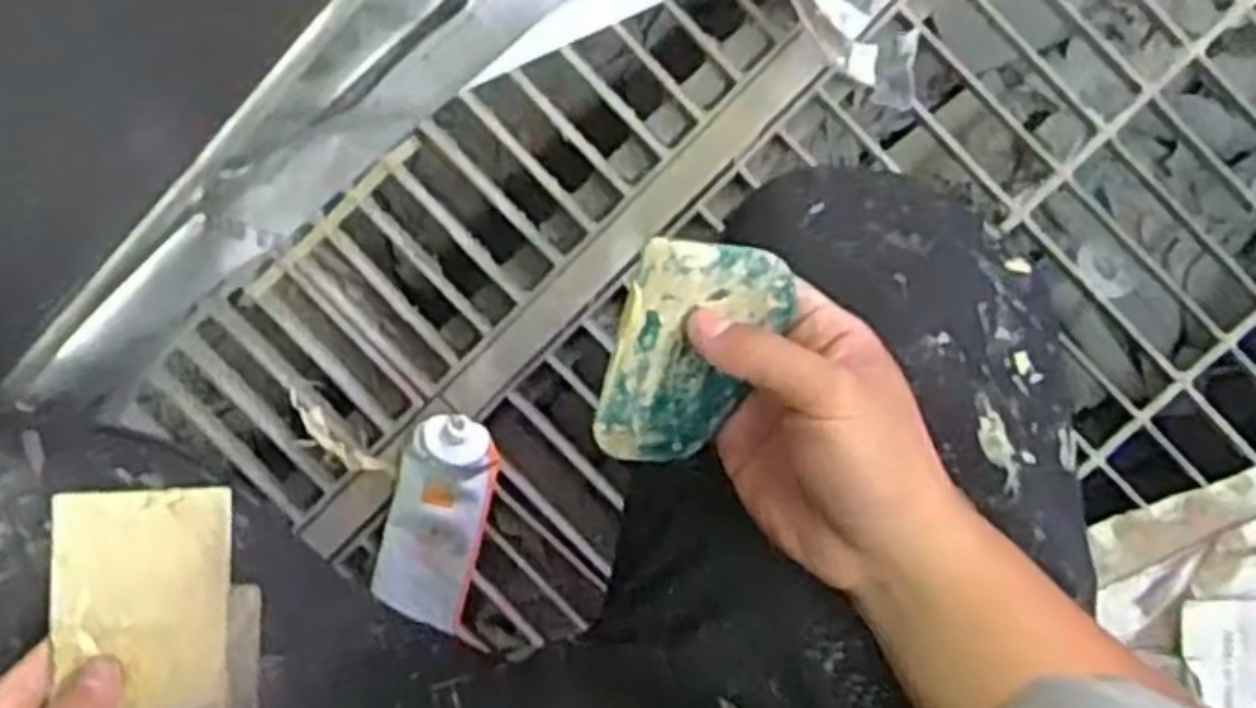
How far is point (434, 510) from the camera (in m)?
0.86
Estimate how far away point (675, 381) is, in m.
0.44
